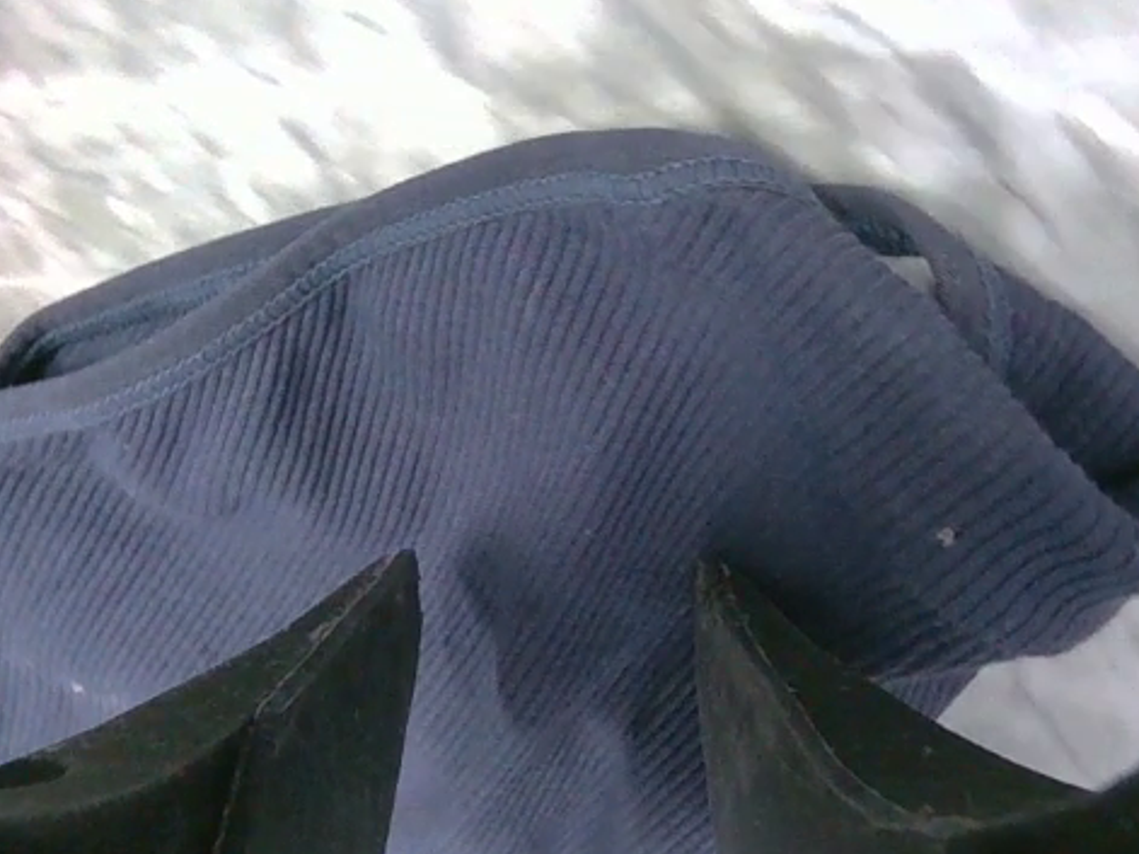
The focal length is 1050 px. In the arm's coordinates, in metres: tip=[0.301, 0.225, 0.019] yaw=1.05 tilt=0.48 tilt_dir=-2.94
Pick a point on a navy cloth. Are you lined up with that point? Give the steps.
Navy cloth: at (625, 356)
Where the gripper would land: (549, 581)
Gap right in the image ≈ 0.011 m
Gap up in the image ≈ 0.036 m
Image right, in the arm's axes = (cos(yaw), sin(yaw)) = (cos(1.05), sin(1.05)) = (0.498, 0.867)
Image up, in the arm's axes = (-sin(yaw), cos(yaw)) = (-0.867, 0.498)
Move = gap right × image right + gap up × image up = 0.011 × (0.498, 0.867) + 0.036 × (-0.867, 0.498) = (-0.026, 0.027) m
Goal = tip + move = (0.301, 0.225) + (-0.026, 0.027) = (0.275, 0.252) m
Length of the move = √((-0.026)² + 0.027²) = 0.037 m
Lined up (within 0.02 m)? 0.037 ≥ 0.02, so no
